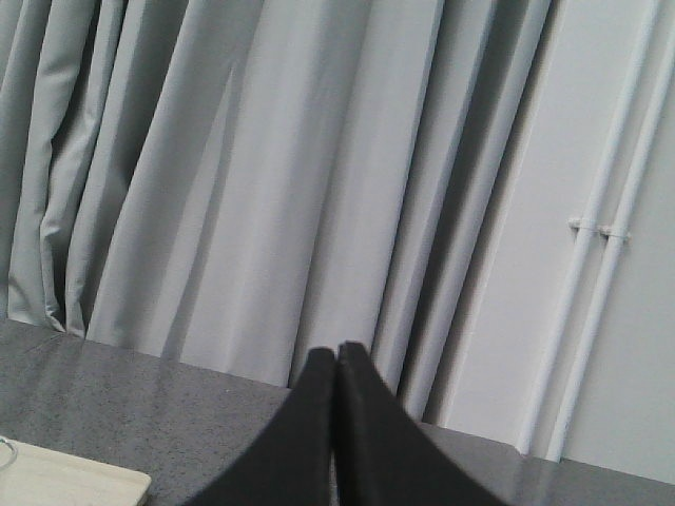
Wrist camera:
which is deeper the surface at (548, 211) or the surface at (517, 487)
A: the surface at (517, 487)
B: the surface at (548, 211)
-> B: the surface at (548, 211)
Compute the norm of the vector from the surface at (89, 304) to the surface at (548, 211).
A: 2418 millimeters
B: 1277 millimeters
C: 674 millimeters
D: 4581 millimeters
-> C: 674 millimeters
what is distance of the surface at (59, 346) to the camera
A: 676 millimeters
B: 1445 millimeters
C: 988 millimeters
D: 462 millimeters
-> A: 676 millimeters
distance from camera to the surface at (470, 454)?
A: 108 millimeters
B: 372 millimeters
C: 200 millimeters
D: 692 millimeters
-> D: 692 millimeters
